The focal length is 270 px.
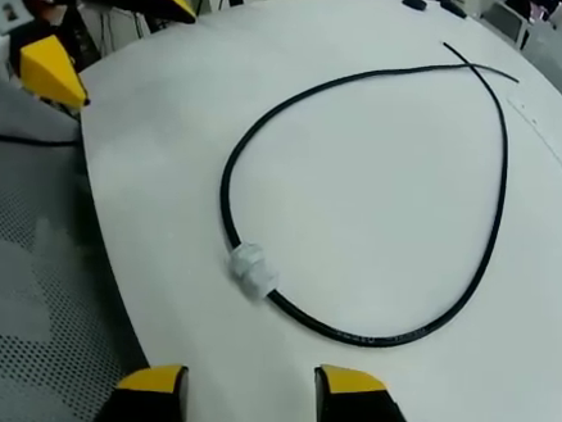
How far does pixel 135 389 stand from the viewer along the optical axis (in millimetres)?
70

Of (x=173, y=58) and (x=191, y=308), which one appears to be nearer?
(x=191, y=308)

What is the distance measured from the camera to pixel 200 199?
196 mm

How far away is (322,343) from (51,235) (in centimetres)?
22.3

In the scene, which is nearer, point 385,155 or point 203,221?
point 203,221

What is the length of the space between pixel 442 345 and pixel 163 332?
0.186 meters

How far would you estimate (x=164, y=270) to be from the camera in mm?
168

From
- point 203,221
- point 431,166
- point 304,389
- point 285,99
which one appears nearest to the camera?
point 304,389

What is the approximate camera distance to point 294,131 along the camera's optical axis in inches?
9.08

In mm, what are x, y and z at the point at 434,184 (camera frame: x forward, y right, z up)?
(207, 132, 27)

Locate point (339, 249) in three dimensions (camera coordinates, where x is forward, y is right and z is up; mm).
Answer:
(177, 39, -25)

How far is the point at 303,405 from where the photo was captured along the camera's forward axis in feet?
0.417

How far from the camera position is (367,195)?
19.8cm

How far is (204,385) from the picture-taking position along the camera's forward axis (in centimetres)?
13.2

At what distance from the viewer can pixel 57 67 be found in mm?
85

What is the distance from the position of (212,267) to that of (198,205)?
0.050m

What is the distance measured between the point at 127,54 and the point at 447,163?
1.560ft

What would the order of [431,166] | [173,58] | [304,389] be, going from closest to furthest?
[304,389] < [431,166] < [173,58]

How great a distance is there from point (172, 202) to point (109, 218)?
57mm

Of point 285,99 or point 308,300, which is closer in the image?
point 308,300

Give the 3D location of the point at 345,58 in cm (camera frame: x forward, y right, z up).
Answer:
(30.3, 8.6, 19.9)

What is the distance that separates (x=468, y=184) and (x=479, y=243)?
0.060m

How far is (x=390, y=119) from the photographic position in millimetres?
244
